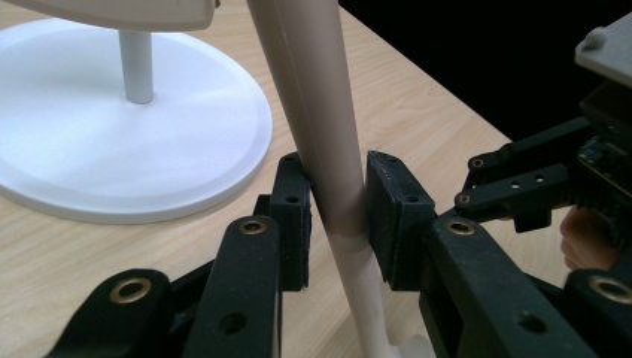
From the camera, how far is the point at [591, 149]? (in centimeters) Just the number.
14.1
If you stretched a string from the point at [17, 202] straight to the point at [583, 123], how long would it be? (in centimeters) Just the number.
29.6
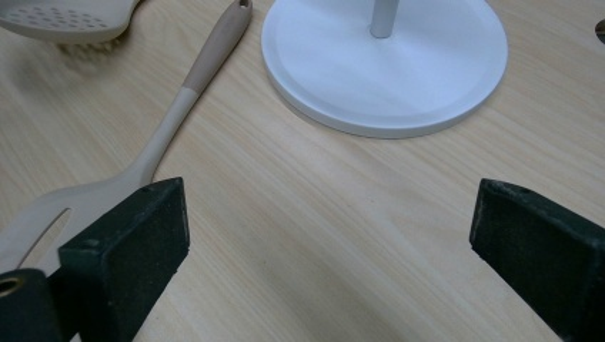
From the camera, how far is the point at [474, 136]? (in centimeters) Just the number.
23.2
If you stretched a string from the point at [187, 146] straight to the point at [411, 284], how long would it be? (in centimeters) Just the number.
18.5
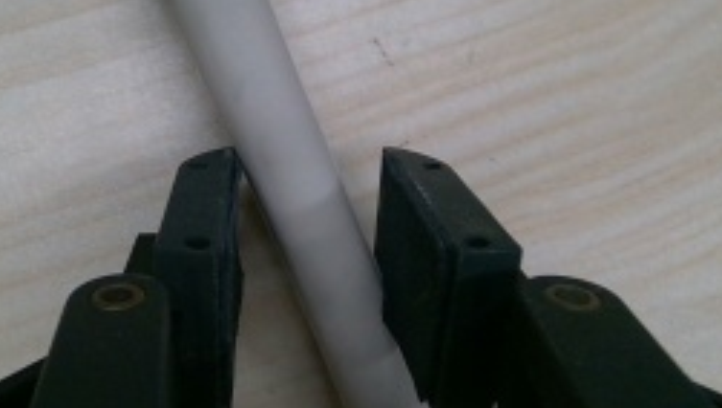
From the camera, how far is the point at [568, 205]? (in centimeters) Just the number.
12.3
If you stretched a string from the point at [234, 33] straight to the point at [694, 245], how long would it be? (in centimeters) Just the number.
9.4
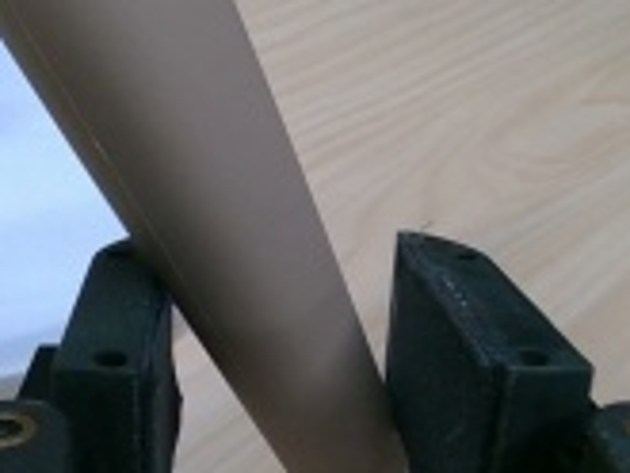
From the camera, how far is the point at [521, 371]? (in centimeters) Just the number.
7.9
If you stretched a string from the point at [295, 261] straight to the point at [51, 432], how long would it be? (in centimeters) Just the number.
3.4
